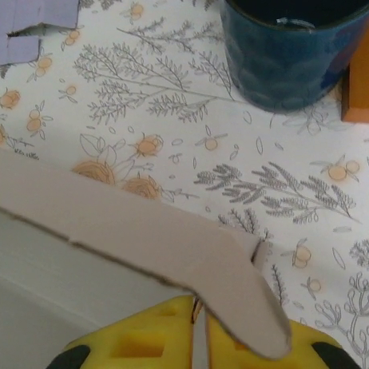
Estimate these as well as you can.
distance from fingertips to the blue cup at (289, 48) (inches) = 5.3
